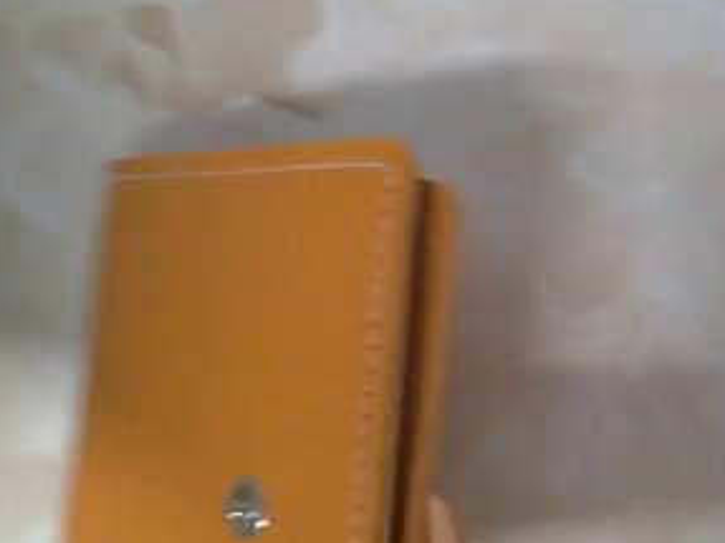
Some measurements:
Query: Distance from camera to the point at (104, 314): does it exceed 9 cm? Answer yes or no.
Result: yes
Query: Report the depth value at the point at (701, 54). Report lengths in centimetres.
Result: It's roughly 15.1 cm from the lens.
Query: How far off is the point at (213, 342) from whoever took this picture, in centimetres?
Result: Somewhere near 14.6 cm.
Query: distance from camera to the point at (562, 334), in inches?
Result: The camera is 6.1 in from the point at (562, 334).
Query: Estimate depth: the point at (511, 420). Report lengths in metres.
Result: 0.157 m, roughly.
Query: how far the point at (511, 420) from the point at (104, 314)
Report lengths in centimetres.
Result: About 6.6 cm, straight-line.
